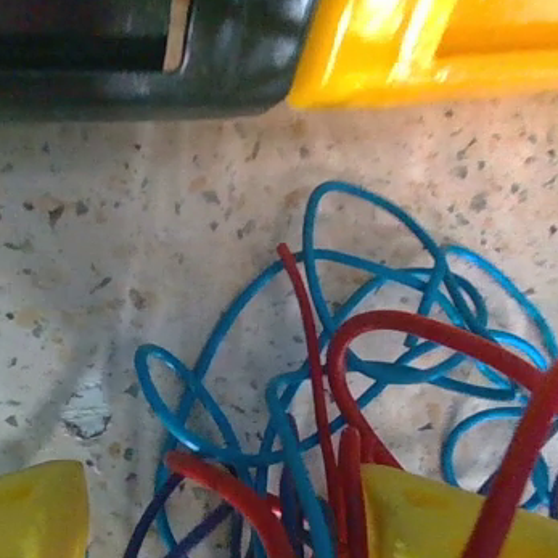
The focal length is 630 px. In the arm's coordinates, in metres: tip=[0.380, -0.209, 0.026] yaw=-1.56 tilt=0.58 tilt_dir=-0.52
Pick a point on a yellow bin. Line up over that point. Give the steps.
Yellow bin: at (496, 28)
Going straight down, the gripper lands at: (214, 497)
Error right in the picture ≈ 0.028 m
Error up in the picture ≈ 0.064 m
Picture right, in the arm's axes = (cos(yaw), sin(yaw)) = (cos(-1.56), sin(-1.56)) = (0.011, -1.000)
Picture up, in the arm's axes = (-sin(yaw), cos(yaw)) = (1.000, 0.011)
Move = error right * picture right + error up * picture up = 0.028 * (0.011, -1.000) + 0.064 * (1.000, 0.011) = (0.064, -0.027) m
New position = tip + move = (0.380, -0.209) + (0.064, -0.027) = (0.444, -0.236) m
Distance to move = sqrt(0.064^2 + (-0.027)^2) = 0.069 m
Lined up to begin with (within 0.02 m)? 0.069 >= 0.02, so no
